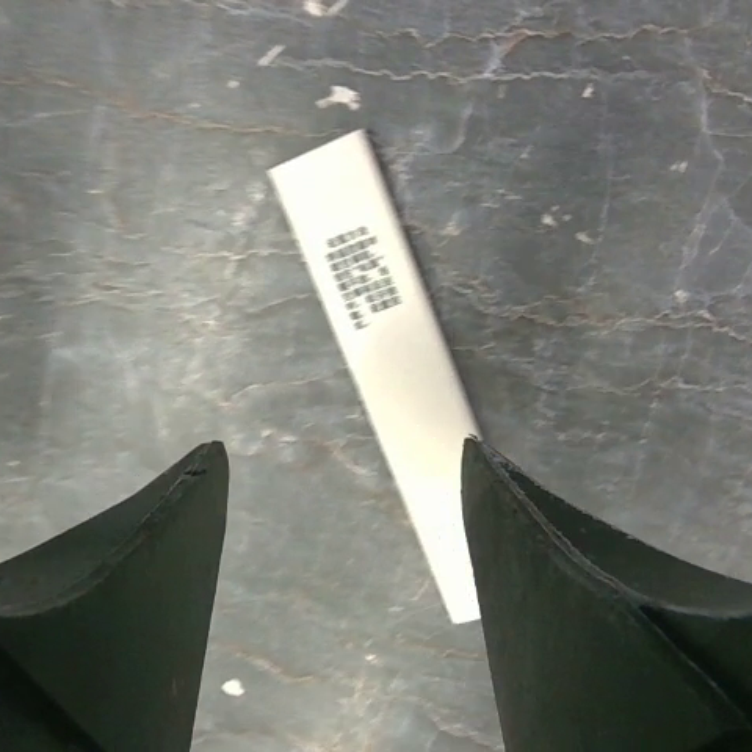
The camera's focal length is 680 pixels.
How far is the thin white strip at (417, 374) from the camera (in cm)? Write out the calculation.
Actual span ≈ 2.9 cm
Opposite edges: (360, 397), (452, 360)
Span in the image = √((452 - 360)² + (397 - 360)²) = 99 px
Depth = focal length · actual span / span in the image = 680 · 2.9 / 99 = 19.9 cm
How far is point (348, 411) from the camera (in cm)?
20.8
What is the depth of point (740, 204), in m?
0.172
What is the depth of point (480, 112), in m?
0.178
